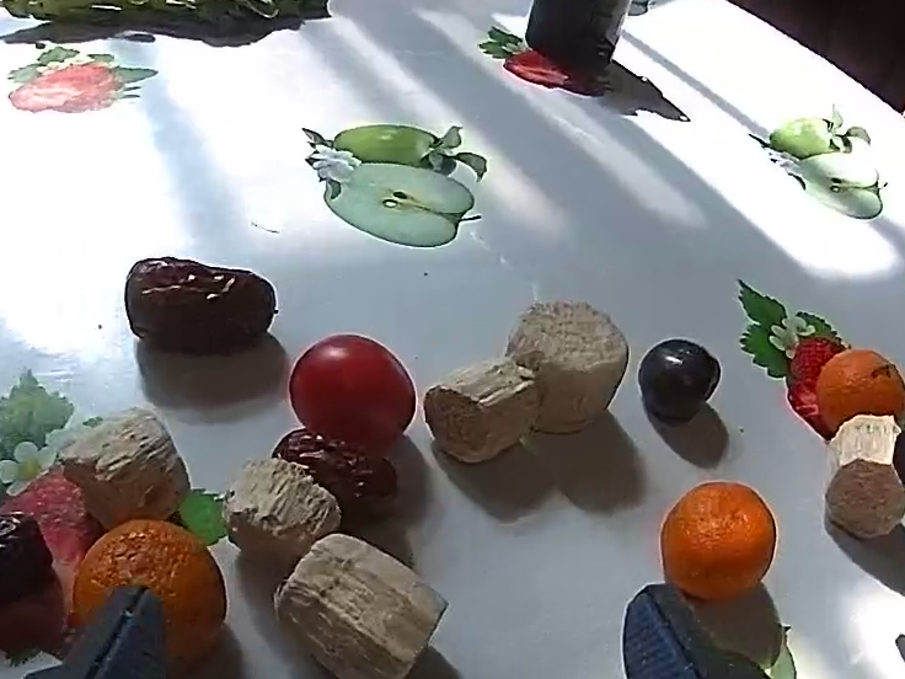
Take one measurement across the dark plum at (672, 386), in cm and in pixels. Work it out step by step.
True size ≈ 2.8 cm
Edge pixels: (656, 422), (694, 342)
Apparent size = sqrt((694 - 656)^2 + (422 - 342)^2) = 89 px
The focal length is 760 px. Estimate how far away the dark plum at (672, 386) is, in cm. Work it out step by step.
Distance = focal length * true size / apparent size = 760 * 2.8 / 89 = 23.9 cm
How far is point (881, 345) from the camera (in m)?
0.28
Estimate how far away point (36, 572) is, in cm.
15.7
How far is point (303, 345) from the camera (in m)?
0.23
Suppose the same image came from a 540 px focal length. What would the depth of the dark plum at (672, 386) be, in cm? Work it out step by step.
Distance = focal length * true size / apparent size = 540 * 2.8 / 89 = 17.0 cm
